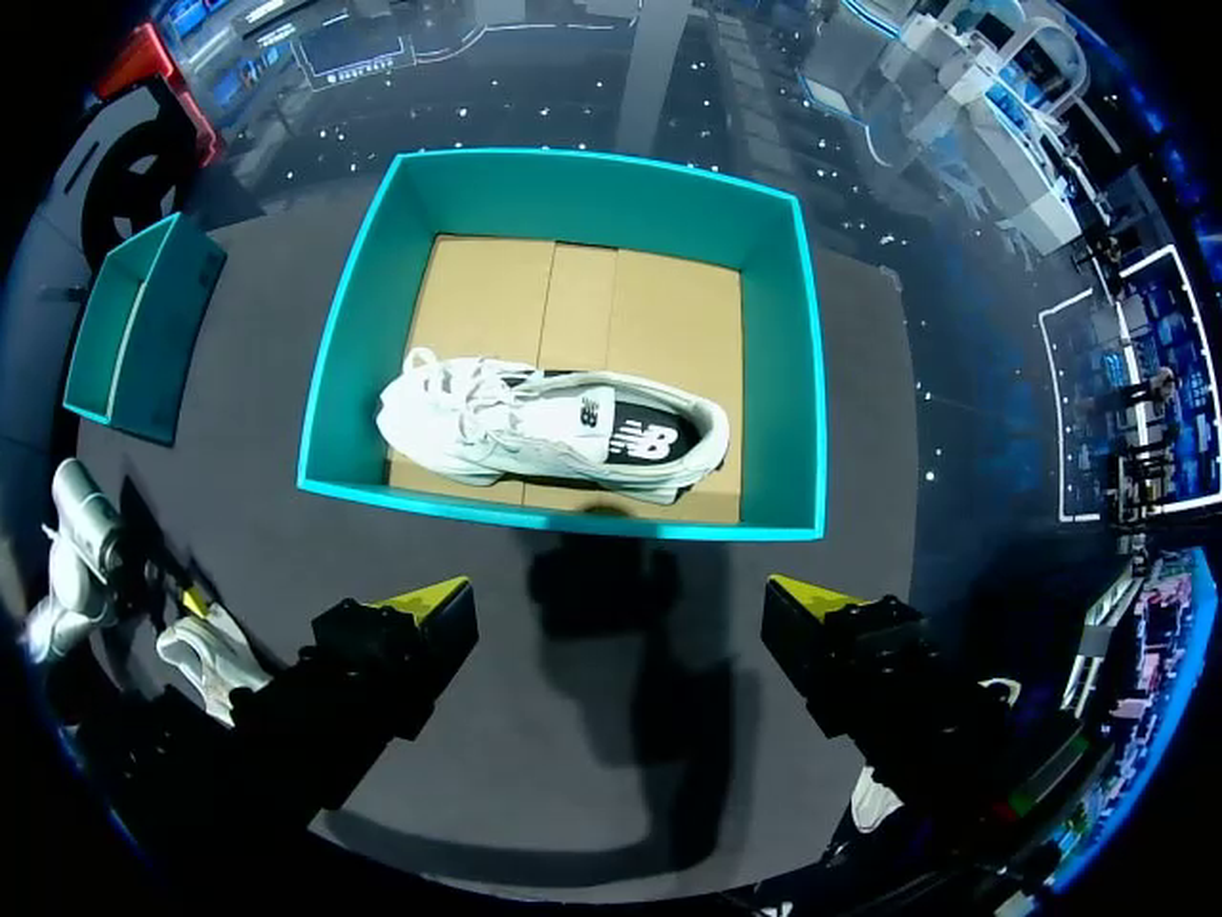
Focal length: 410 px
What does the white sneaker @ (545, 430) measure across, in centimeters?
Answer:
7.6 centimeters
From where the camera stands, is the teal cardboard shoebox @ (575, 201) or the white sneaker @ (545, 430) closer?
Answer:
The white sneaker
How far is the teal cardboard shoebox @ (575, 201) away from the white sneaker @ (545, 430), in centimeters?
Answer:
22.8 centimeters
